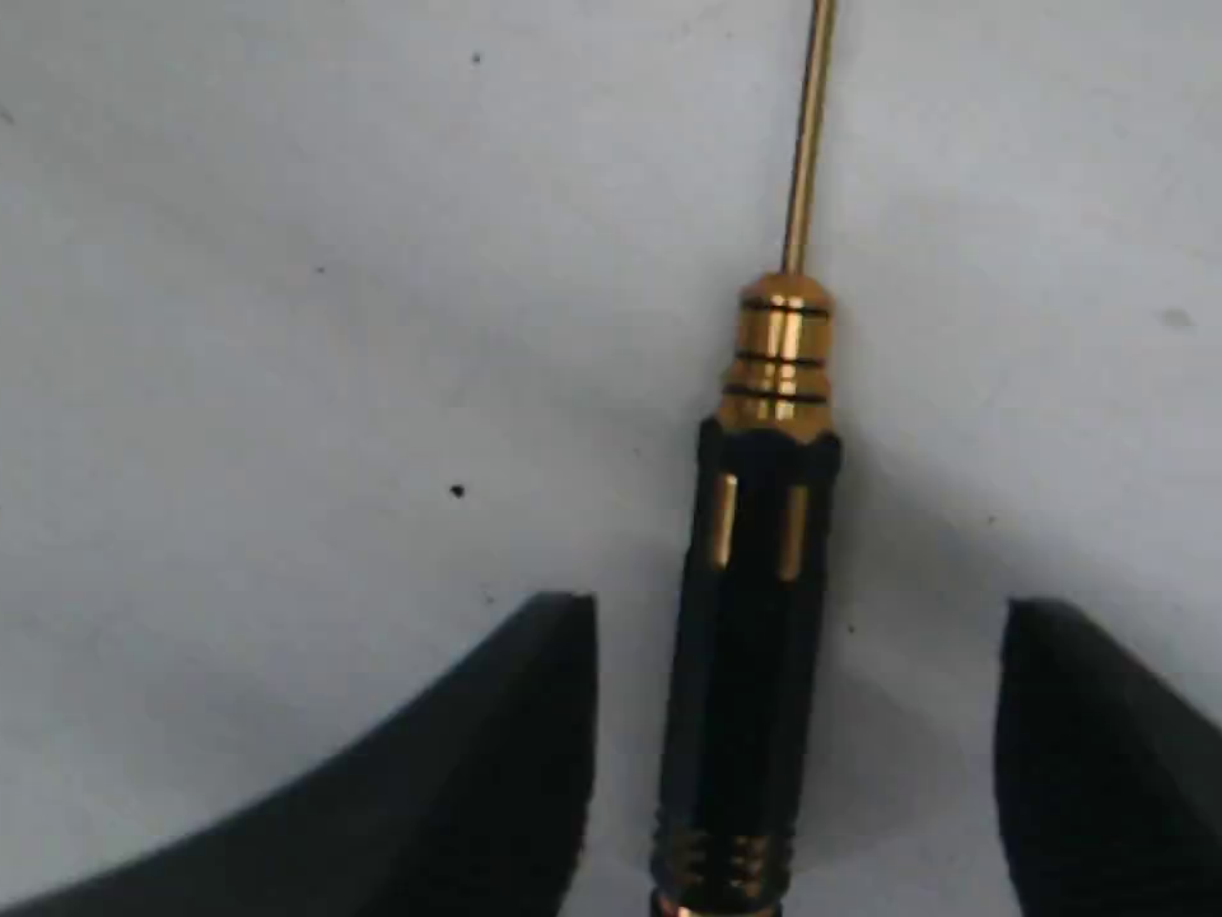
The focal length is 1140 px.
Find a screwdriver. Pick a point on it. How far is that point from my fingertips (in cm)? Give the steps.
Where the fingertips would meet: at (797, 680), depth: about 12.1 cm
Screwdriver: at (752, 599), depth: about 14.0 cm
Ahead = object depth - fingertip depth = 14.0 - 12.1 = 1.9 cm
Right of the fingertips: about -0.5 cm
Down from the fingertips: about -0.6 cm
Straight-line distance = sqrt(ahead^2 + right^2 + down^2) = sqrt(1.9^2 + (-0.5)^2 + (-0.6)^2) = 2.1 cm
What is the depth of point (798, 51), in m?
0.151
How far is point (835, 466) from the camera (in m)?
0.146
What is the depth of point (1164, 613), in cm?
15.5
